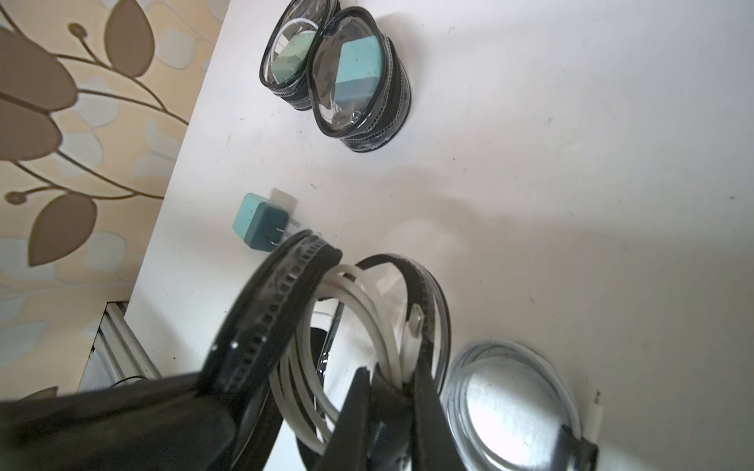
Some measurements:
How much distance separates the camera from the teal plug seen at (260, 223)? No need to be exact.
9 in
Measure the width of the teal plug seen at (260, 223) from the image. No need to be exact.
2 in
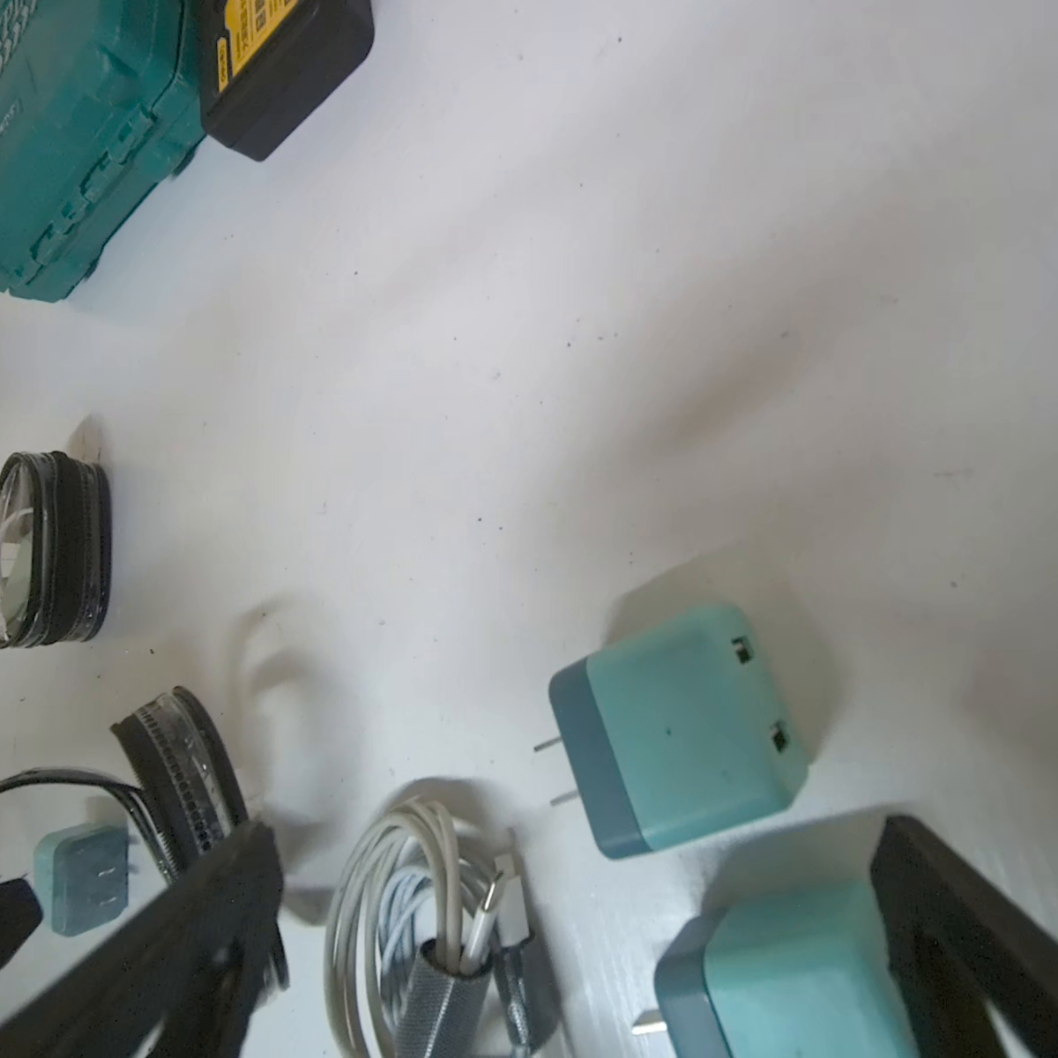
How much distance separates the camera from the teal adapter seen at (684, 747)? No need to be exact.
5 in
Measure the width of the teal adapter seen at (684, 747) from the image. No need to be exact.
2 in
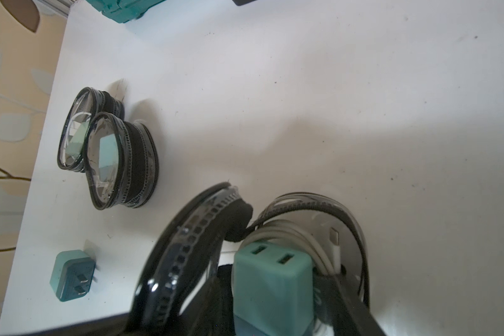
How much distance separates the camera from the small teal cube plug adapter seen at (74, 265)? No need to be exact.
10 in
Measure the width of the small teal cube plug adapter seen at (74, 265) from the image. No need to be exact.
2 in
